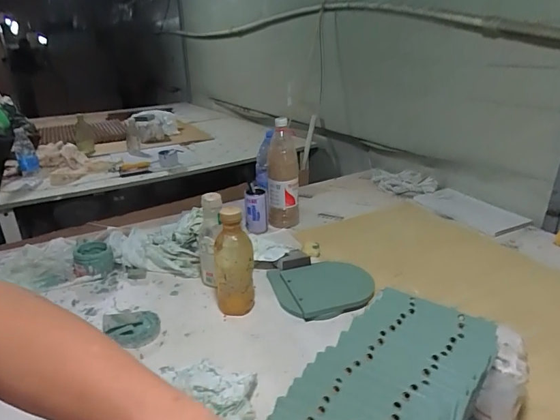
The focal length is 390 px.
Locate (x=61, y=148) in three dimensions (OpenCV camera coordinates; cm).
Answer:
(-103.5, -28.9, 178.8)

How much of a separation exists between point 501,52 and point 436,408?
1102 millimetres

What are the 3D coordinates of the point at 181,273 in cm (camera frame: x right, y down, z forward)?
(-23.1, 14.8, 89.3)

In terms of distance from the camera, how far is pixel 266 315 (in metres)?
0.76

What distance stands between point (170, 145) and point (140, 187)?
0.48m

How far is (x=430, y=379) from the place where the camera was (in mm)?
447

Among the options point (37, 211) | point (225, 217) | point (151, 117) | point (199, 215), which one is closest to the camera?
point (225, 217)

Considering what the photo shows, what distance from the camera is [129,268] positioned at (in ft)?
2.97

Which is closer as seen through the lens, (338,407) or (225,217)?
(338,407)

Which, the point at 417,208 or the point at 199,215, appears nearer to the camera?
the point at 199,215

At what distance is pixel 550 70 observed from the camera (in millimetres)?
1039

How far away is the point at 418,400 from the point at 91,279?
72.2 cm

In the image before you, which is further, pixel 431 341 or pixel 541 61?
pixel 541 61

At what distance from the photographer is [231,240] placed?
0.72 meters

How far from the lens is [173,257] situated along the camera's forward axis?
3.005ft

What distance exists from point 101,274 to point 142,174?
2.745 feet

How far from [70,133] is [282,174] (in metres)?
1.67

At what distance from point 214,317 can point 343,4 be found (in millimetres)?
1410

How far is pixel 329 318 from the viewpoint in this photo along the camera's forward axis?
2.473ft

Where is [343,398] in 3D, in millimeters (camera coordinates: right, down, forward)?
(67, 203, 425)

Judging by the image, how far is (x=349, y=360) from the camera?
46.8 cm

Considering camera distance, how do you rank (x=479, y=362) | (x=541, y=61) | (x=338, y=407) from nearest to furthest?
(x=338, y=407), (x=479, y=362), (x=541, y=61)

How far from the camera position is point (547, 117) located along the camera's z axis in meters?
1.09
